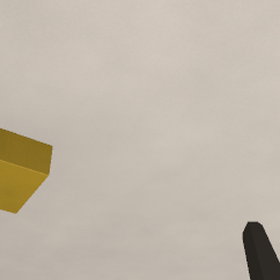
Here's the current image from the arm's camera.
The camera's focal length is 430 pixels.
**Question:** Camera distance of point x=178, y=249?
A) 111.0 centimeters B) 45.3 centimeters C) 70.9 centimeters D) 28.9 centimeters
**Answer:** D

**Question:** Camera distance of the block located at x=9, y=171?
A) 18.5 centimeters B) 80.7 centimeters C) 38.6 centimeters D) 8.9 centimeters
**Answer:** A

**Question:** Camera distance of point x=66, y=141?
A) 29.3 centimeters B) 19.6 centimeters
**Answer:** B

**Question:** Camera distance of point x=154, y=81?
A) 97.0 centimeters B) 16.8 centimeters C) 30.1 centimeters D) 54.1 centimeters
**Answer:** B

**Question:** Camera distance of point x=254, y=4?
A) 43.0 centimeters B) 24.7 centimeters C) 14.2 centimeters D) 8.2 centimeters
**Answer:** C

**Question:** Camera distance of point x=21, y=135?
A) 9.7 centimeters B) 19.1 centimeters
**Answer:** B

